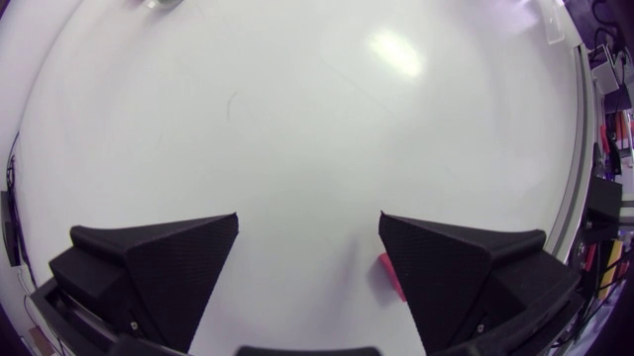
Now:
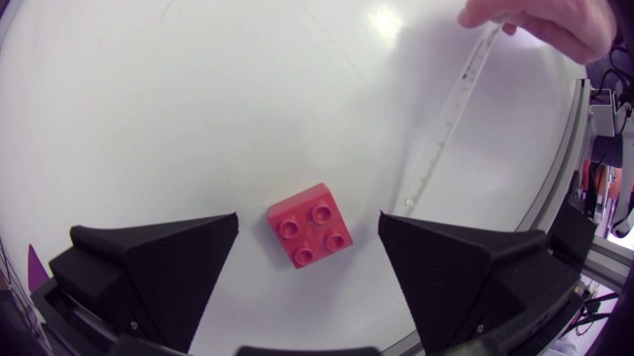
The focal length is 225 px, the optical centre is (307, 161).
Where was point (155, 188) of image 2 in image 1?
[266, 272]
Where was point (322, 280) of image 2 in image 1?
hidden
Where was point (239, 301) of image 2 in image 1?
[352, 344]
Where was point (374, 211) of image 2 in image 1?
hidden
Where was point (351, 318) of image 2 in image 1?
hidden
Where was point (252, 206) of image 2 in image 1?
[359, 266]
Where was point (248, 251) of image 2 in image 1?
[359, 302]
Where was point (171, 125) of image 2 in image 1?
[274, 216]
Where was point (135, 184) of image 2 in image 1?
[243, 272]
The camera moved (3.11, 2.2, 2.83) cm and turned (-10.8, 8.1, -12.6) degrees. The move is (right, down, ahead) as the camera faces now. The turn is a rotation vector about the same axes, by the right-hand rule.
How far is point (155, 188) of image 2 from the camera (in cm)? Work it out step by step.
In image 1: (266, 272)
Lens distortion: too large to triangulate
Estimated depth ≈ 11.0 cm
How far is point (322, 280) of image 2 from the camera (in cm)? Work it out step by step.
In image 1: hidden, so can't triangulate
Estimated depth ≈ 12.6 cm
